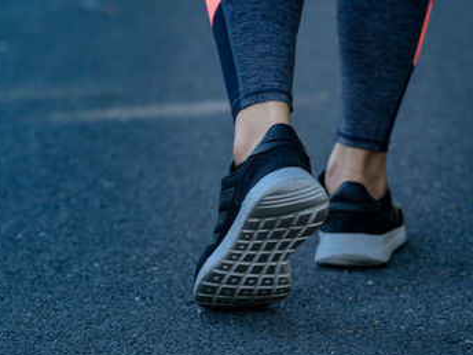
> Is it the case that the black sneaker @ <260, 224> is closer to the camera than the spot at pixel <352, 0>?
Yes
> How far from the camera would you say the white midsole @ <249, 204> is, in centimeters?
119.4 centimeters
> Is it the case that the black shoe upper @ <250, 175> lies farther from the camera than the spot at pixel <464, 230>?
No
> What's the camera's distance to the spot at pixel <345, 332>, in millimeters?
1289 millimeters
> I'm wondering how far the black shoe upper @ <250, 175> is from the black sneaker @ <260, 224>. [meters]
0.056 meters
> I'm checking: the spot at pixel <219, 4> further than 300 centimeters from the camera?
No
